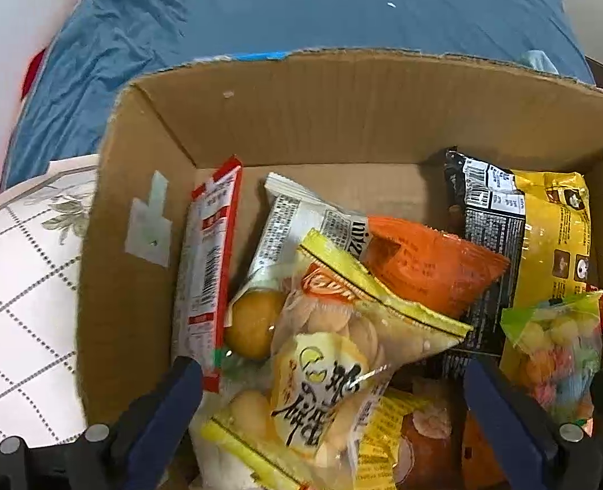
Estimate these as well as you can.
[INFO] the spot at (420,340) observed depth: 142 millimeters.
[INFO] the glossy yellow biscuit bag at (324,386) observed depth: 133 millimeters.
[INFO] the spot at (246,66) observed depth: 146 millimeters.
